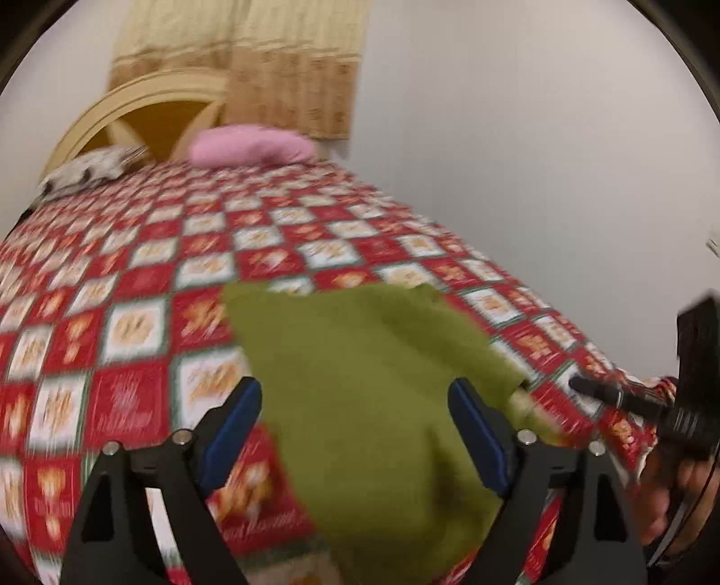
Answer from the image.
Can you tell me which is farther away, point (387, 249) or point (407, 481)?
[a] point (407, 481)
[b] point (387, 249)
b
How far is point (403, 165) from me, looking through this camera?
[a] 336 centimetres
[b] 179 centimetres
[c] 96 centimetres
b
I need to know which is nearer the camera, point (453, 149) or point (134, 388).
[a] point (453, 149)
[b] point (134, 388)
b
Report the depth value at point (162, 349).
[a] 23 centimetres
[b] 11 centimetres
a
